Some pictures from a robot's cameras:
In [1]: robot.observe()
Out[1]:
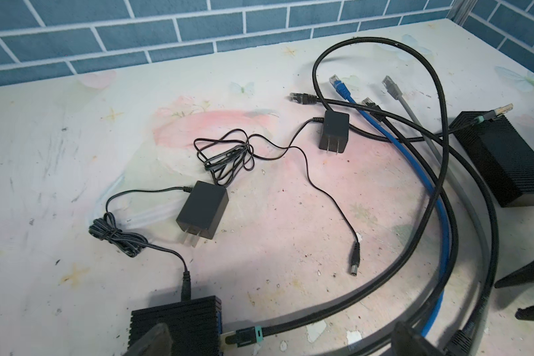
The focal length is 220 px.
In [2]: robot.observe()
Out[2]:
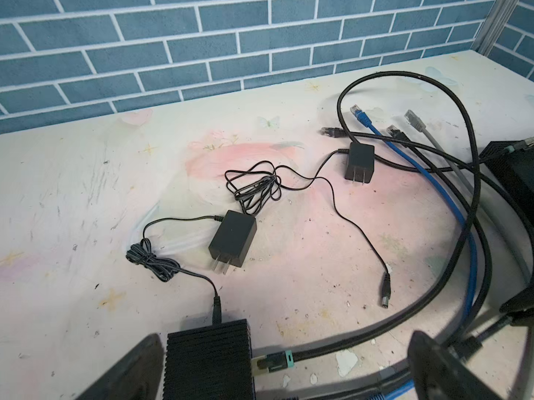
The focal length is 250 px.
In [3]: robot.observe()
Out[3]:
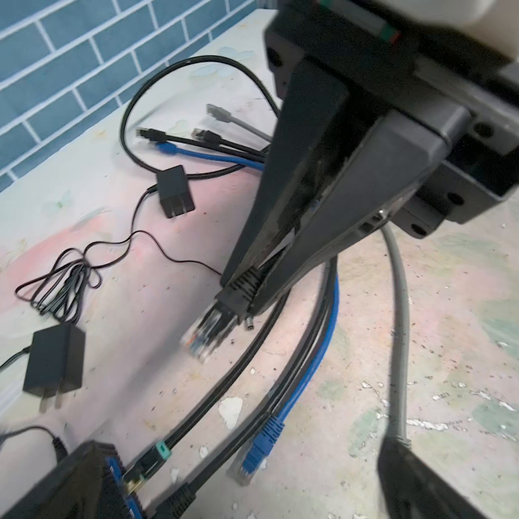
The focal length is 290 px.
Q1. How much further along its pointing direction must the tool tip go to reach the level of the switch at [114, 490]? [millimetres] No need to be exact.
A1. 47 mm.

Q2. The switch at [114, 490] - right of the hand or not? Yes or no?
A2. No.

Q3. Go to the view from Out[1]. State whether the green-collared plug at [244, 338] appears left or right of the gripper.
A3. Left.

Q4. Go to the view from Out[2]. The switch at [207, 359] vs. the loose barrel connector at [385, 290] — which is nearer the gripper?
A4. The switch.

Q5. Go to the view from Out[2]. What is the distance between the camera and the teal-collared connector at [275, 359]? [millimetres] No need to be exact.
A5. 204 mm.

